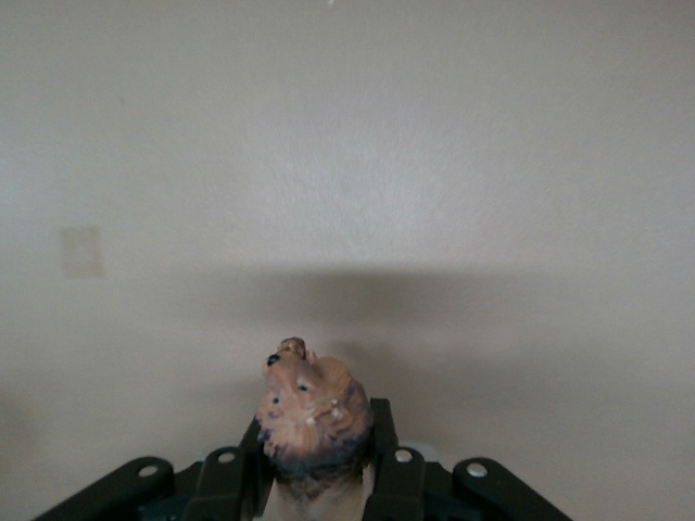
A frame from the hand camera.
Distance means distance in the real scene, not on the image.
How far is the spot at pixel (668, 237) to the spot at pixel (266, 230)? Roughly 21.7 cm
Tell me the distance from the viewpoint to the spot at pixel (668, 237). Roughly 22.4 cm
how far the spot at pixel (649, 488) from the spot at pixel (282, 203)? Roughly 26.0 cm
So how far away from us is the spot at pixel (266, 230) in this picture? Roughly 23.1 cm
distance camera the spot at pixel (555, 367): Roughly 23.2 cm
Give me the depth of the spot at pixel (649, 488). Roughly 23.5 cm
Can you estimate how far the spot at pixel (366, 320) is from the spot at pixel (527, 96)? Roughly 14.7 cm
